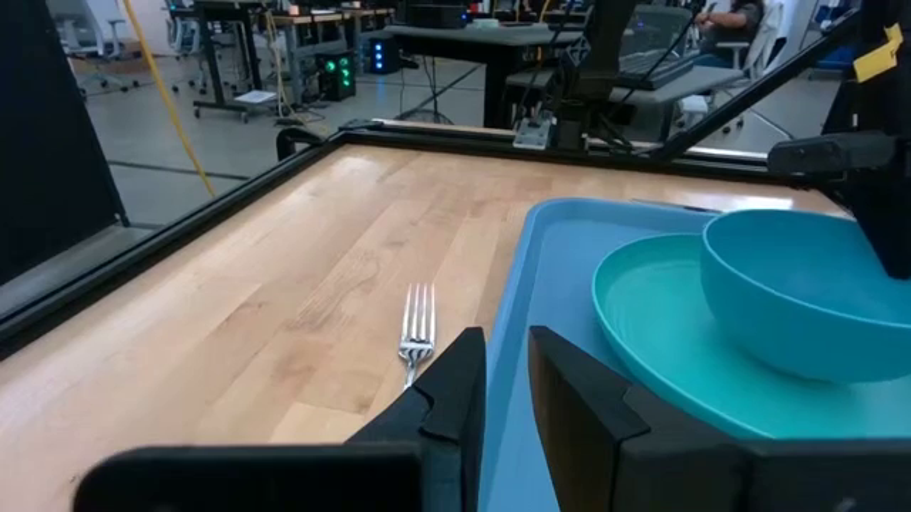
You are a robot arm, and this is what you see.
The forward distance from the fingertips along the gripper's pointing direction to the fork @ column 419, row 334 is 21.7cm.
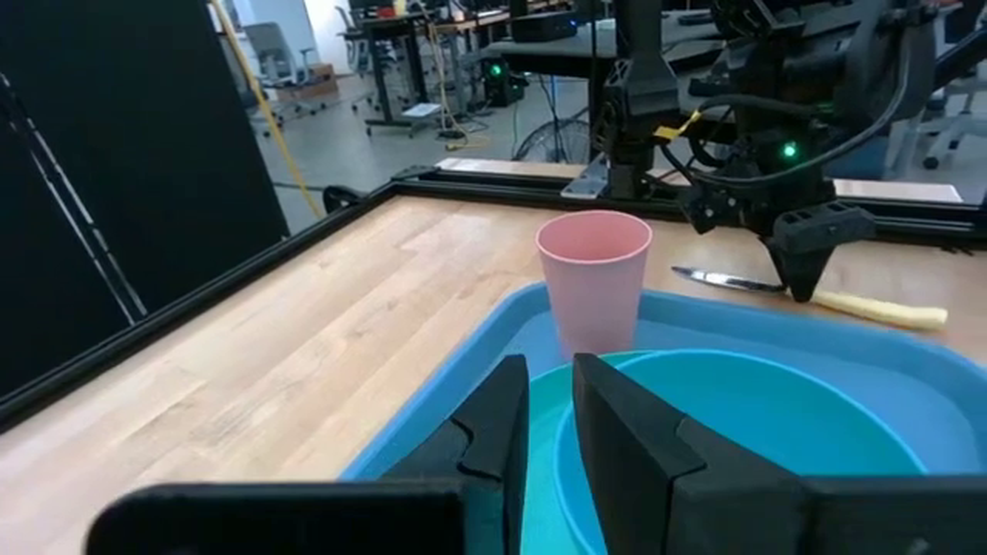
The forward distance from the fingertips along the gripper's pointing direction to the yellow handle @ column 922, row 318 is 26.2cm.
